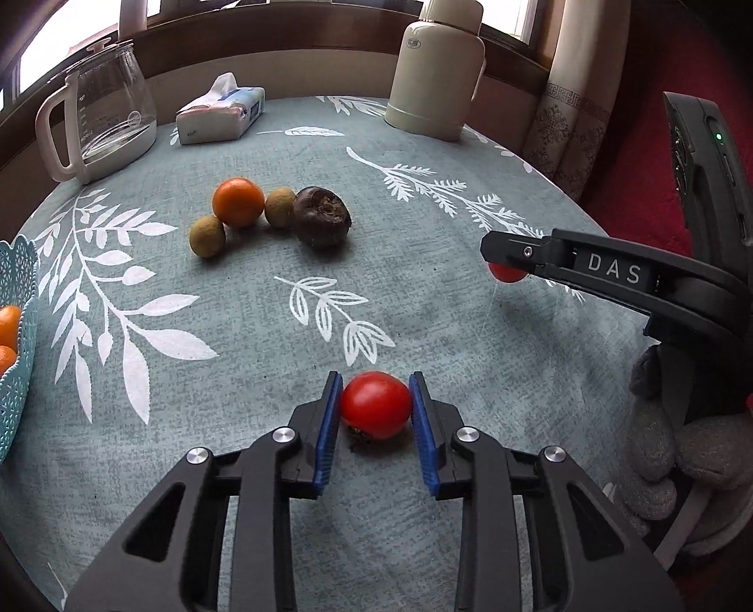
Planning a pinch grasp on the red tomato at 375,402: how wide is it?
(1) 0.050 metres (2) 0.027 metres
2

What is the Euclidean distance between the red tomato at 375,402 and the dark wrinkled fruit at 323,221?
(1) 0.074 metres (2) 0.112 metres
2

